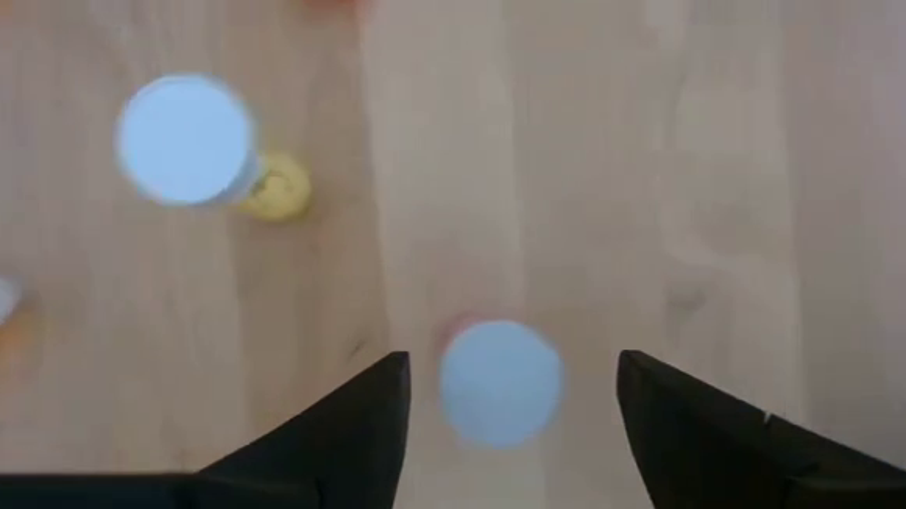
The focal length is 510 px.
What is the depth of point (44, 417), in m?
0.159
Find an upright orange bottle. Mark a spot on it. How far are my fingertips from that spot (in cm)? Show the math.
Where the fingertips would meet: at (513, 369), depth ≈ 10.9 cm
Upright orange bottle: at (186, 138), depth ≈ 10.1 cm
Forward = object depth - fingertip depth = 10.1 - 10.9 = -0.8 cm
Right of the fingertips ≈ -6.6 cm
Down from the fingertips ≈ -4.8 cm
Straight-line distance = sqrt(forward^2 + right^2 + down^2) = sqrt((-0.8)^2 + (-6.6)^2 + (-4.8)^2) = 8.2 cm
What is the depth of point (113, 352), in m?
0.160
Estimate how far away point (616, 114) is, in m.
0.166
